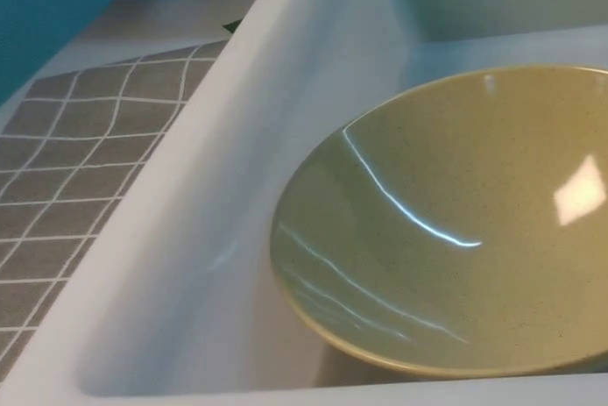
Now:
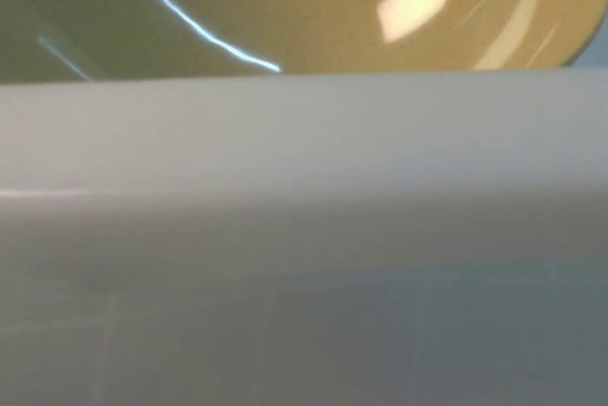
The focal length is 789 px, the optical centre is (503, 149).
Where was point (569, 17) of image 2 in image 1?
out of view
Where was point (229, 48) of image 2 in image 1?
[437, 227]
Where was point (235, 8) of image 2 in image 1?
[439, 192]
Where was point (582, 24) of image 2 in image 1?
out of view
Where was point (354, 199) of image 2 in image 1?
out of view
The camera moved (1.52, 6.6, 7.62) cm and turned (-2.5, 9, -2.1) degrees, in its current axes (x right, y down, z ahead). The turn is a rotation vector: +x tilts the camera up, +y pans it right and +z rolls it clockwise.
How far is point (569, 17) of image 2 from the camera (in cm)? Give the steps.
Same point in image 1: out of view, so can't triangulate
Depth: about 29.4 cm
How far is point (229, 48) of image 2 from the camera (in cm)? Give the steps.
Same point in image 1: (437, 227)
Lens distortion: small
Corrected for the turn = (437, 227) rotated by (2.5, -9, 2.1) degrees = (308, 189)
Disparity in y = 189 - 48 = 141 px
Pixels from centre = 189 - 149 = 40 px
Depth = (focal length * move down - pixels from centre * move ahead) / disparity = (789 * 6.6 - 40 * 7.62) / 141 = (5207.4 - 304.8) / 141 = 4902.6 / 141 = 34.8 cm
